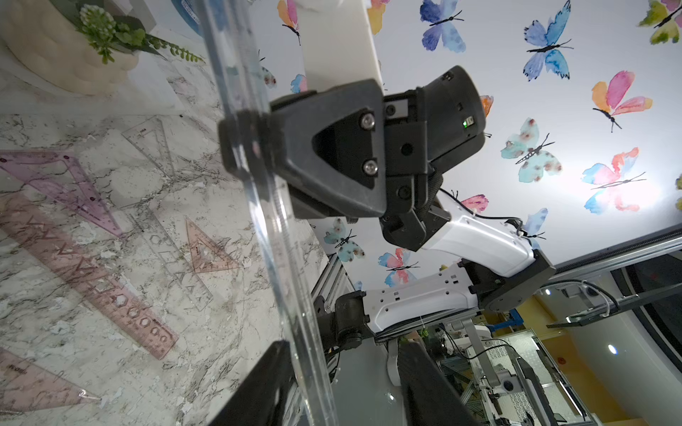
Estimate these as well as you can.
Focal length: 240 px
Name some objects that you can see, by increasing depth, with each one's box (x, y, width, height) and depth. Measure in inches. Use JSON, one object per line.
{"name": "pink stencil ruler", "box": [123, 203, 90, 108], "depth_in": 13.2}
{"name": "pink stencil ruler", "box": [185, 217, 54, 55], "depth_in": 15.0}

